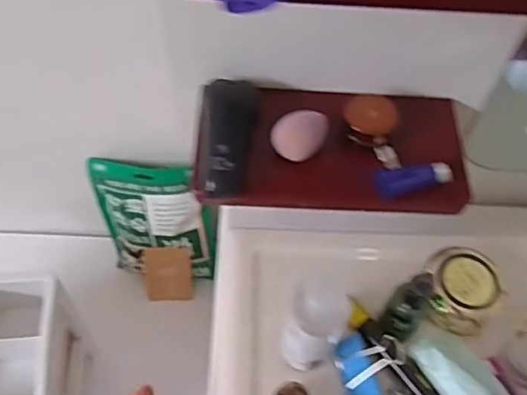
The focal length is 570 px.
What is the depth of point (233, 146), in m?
0.513
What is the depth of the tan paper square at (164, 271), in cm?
81.7
